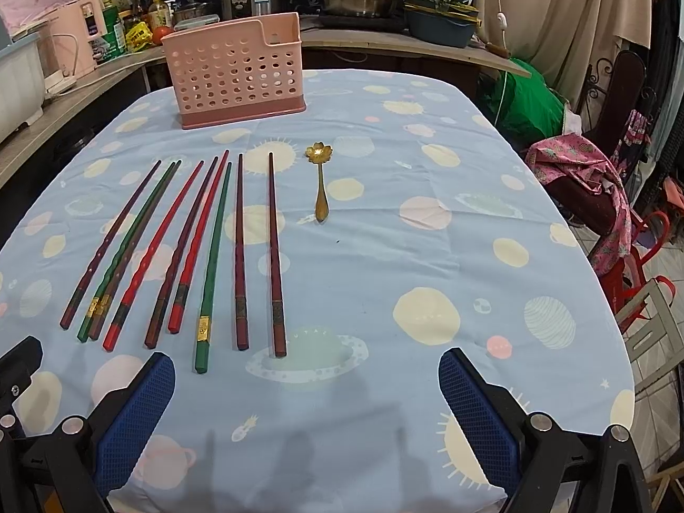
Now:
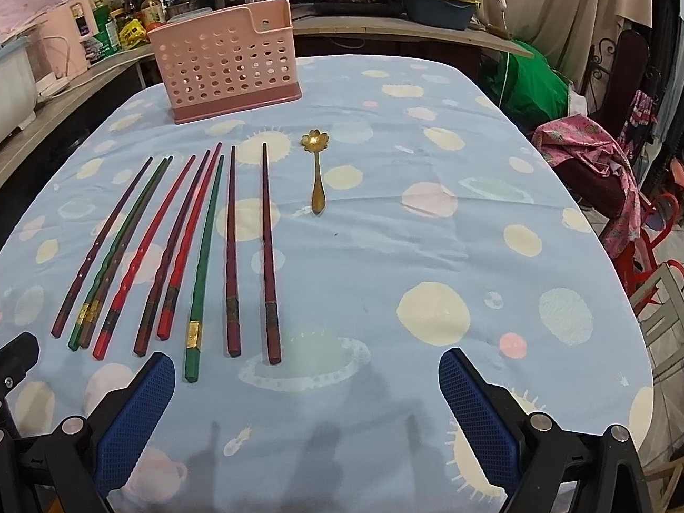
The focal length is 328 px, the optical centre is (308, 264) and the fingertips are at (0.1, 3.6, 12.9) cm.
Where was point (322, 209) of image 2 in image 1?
[325, 217]
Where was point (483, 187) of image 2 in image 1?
[477, 203]
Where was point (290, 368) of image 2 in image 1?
[295, 362]
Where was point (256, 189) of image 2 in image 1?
[262, 196]
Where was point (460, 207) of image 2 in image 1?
[454, 220]
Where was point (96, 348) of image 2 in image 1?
[106, 340]
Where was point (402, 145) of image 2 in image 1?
[401, 160]
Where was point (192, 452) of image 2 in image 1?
[198, 440]
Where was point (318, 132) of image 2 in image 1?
[322, 145]
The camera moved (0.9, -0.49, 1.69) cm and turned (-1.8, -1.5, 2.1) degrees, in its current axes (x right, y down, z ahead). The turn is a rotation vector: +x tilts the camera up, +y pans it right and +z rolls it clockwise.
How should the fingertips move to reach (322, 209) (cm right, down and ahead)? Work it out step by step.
Match in image 1: (325, 217)
Lens distortion: small
Without the rotation = (325, 217) rotated by (1.8, 1.5, -2.1) degrees = (332, 206)
Parallax in x = 332 - 322 = 10 px
Pixels from centre = 332 - 308 = 24 px
Depth = (focal length * move right - pixels from centre * move ahead) / parallax = (328 * 0.9 - 24 * 1.69) / 10 = (295.2 - 40.56) / 10 = 254.64 / 10 = 25.5 cm
Right of the camera = (x - centre x) * depth / focal length = (322 - 308) * 25.5 / 328 = 1.1 cm
Down from the camera = (y - centre y) * depth / focal length = (209 - 264) * 25.5 / 328 = -4.3 cm
Offset = (right, down, depth) - fingertips = (1.1, -4.3, 25.5) - (0.1, 3.6, 12.9) = (1.0, -7.9, 12.6) cm
Between the fingers? no
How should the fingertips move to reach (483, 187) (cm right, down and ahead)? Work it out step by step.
Match in image 1: (477, 203)
Lens distortion: too large to triangulate
Depth ≈ 26.5 cm
Right of the camera ≈ 16.1 cm
Down from the camera ≈ -7.1 cm
Offset = (right, down, depth) - fingertips = (16.1, -7.1, 26.5) - (0.1, 3.6, 12.9) = (16.0, -10.7, 13.6) cm
Between the fingers? no
